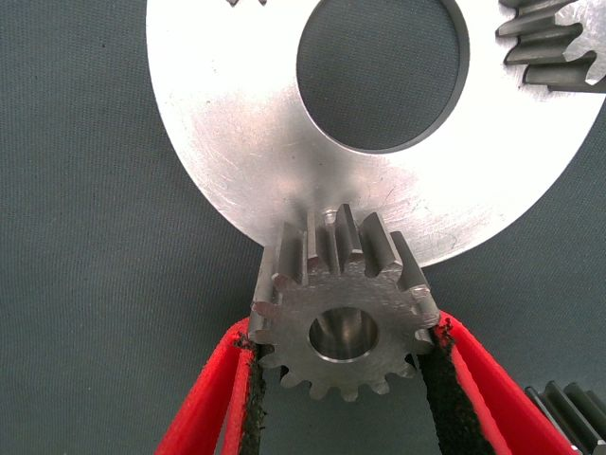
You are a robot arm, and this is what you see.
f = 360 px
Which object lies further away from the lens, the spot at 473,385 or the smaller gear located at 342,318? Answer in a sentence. Of the spot at 473,385 and the smaller gear located at 342,318, the more remote from the camera is the smaller gear located at 342,318.
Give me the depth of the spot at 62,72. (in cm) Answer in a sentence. From where the picture was taken, the spot at 62,72 is about 11.1 centimeters away.
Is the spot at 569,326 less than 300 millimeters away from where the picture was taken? yes
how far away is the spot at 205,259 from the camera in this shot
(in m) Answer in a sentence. The spot at 205,259 appears at a camera distance of 0.135 meters.
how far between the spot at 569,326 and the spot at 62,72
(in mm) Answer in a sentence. A straight line from the spot at 569,326 to the spot at 62,72 would be 208 millimeters long.
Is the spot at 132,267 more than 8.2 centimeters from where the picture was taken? yes
